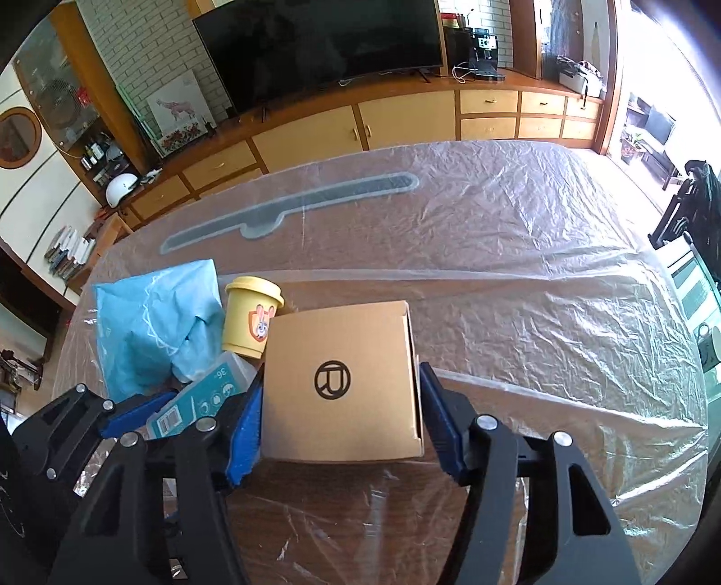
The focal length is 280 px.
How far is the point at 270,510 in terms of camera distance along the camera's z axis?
110 mm

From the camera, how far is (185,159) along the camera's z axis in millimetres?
1251

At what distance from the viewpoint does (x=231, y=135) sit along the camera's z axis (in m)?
1.222

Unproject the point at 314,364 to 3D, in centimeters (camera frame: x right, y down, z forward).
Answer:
(-1.2, 2.2, 9.9)

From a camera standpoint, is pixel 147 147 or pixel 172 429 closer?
pixel 172 429

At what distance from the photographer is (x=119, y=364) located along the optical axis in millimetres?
136

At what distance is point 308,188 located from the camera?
9.23 inches

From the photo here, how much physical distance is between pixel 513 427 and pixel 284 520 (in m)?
0.123

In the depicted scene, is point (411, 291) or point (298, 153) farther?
point (298, 153)

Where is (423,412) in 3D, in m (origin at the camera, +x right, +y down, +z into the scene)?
(0.028, 0.040, 0.093)

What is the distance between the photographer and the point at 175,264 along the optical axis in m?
0.230

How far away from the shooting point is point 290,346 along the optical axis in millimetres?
105

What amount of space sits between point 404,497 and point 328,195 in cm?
22.0

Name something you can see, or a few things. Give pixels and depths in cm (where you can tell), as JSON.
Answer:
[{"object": "crumpled blue bag", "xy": [152, 324], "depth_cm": 13.9}, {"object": "large television", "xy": [315, 40]}, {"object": "film-covered table", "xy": [540, 293]}, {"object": "wooden cabinet", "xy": [405, 117], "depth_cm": 122.9}, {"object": "yellow cup", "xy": [250, 319], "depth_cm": 14.4}, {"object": "long grey strip", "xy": [293, 207], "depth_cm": 22.4}]

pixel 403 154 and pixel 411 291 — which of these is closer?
pixel 411 291

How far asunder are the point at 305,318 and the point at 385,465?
0.256ft

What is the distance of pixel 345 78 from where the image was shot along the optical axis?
1176 millimetres

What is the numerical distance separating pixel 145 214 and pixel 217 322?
1.865 meters
